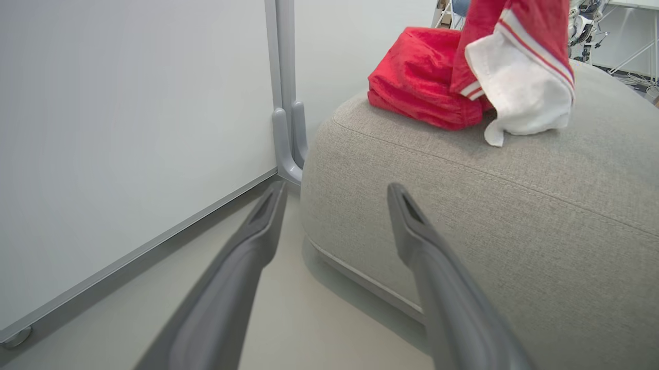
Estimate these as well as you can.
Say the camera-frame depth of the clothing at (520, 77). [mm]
236 millimeters
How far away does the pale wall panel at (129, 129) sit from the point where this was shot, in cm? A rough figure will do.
37 centimeters
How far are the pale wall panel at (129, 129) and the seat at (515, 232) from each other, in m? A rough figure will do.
0.51 meters
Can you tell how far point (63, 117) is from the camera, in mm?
298 millimeters
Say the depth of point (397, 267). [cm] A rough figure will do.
34 centimeters
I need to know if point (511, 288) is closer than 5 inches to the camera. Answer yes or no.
No
